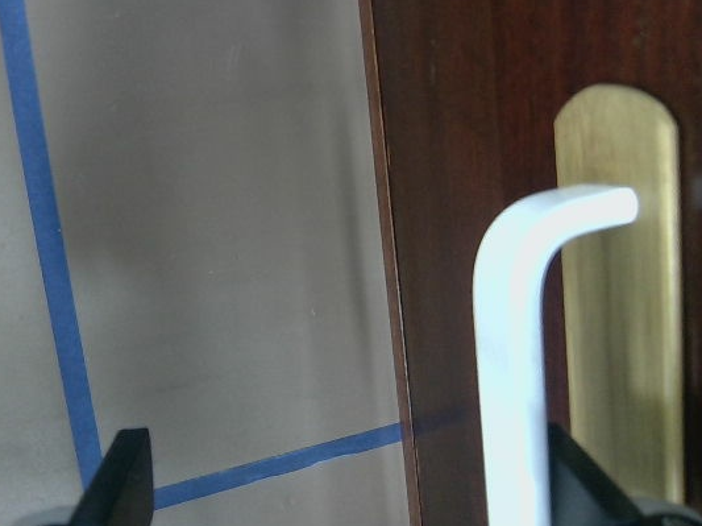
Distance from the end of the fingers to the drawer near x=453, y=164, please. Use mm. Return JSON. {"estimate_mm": 110}
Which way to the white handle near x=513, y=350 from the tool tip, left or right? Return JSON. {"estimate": "right"}
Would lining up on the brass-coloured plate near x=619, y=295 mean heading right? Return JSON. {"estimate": true}
